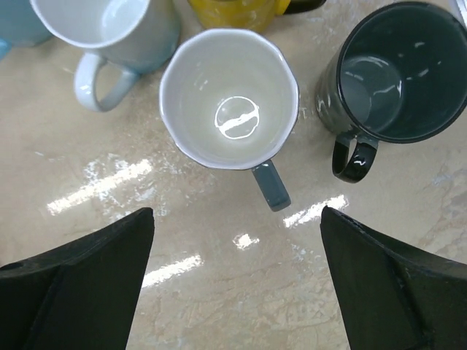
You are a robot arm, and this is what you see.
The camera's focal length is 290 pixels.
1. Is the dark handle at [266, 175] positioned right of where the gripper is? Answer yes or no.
yes
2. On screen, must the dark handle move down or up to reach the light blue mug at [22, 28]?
up
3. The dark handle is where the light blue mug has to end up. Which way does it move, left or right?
right
